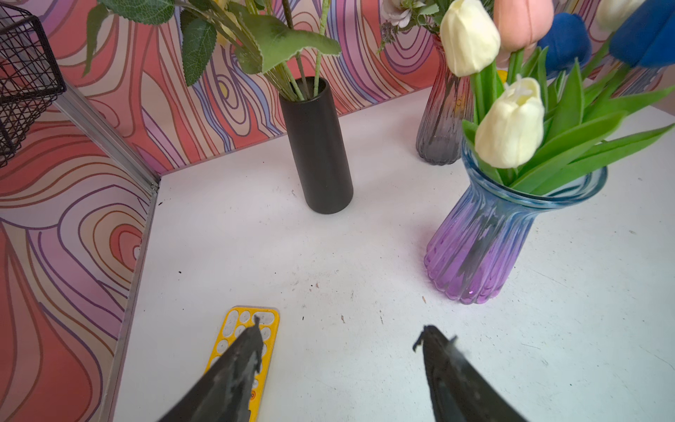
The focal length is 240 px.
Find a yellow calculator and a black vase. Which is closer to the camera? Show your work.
Yellow calculator: at (240, 317), depth ≈ 35.9 cm
Black vase: at (313, 125), depth ≈ 32.2 cm
Depths: 32.2 < 35.9
Answer: black vase
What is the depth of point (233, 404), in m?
0.080
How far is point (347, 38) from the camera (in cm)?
56.5
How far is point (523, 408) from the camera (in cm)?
26.3
